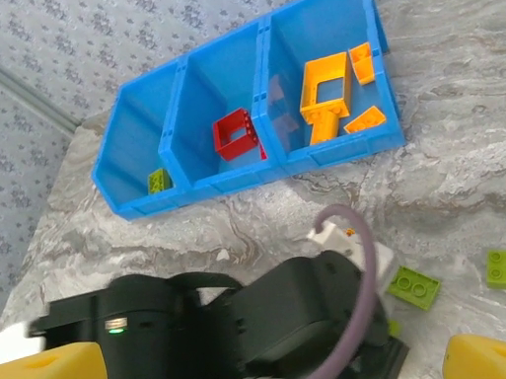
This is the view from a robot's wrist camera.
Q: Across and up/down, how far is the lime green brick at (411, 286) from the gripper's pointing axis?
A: 14.5 centimeters right / 16.5 centimeters down
